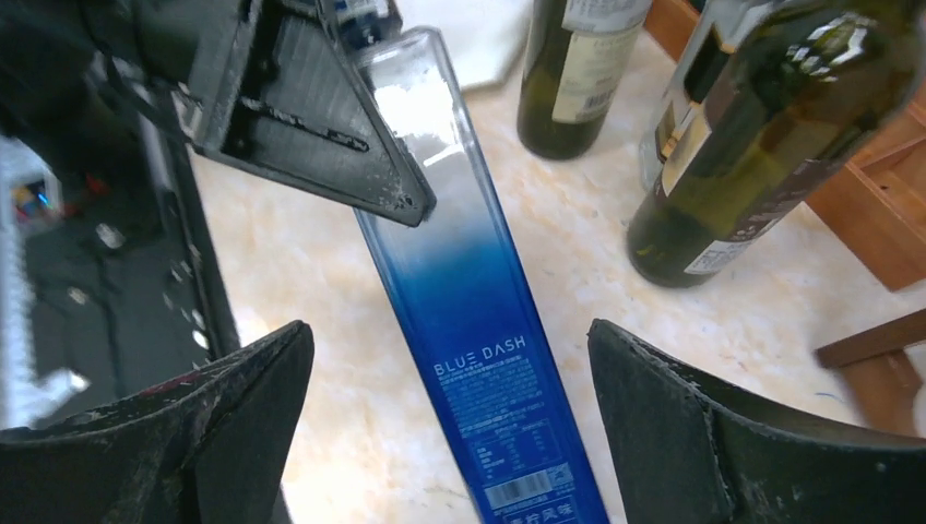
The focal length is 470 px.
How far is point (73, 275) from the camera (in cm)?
35.4
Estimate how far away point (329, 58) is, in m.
0.175
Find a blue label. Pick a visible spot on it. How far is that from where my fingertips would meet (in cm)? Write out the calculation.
Where the fingertips would meet: pixel (450, 330), depth ≈ 14.9 cm
Blue label: pixel (448, 264), depth ≈ 20.1 cm
Ahead = object depth − fingertip depth = 20.1 − 14.9 = 5.2 cm
Right of the fingertips ≈ -0.2 cm
Down from the fingertips ≈ -2.1 cm
Distance = √(ahead² + right² + down²) = √(5.2² + (-0.2)² + (-2.1)²) = 5.6 cm
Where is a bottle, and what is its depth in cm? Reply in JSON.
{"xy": [821, 73], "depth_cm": 19.1}
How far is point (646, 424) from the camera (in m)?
0.104
